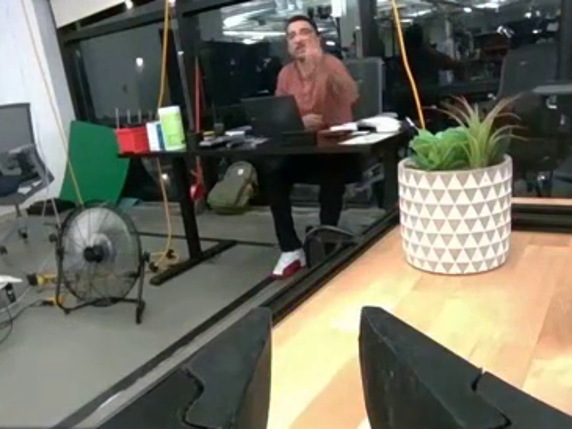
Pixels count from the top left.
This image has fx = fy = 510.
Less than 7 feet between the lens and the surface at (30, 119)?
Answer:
No.
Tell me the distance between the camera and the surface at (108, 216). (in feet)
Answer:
Approximately 8.3 feet.
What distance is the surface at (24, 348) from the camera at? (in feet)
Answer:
Approximately 7.5 feet.
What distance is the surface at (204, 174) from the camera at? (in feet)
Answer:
Approximately 12.1 feet.
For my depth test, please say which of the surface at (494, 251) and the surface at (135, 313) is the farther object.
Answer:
The surface at (135, 313).
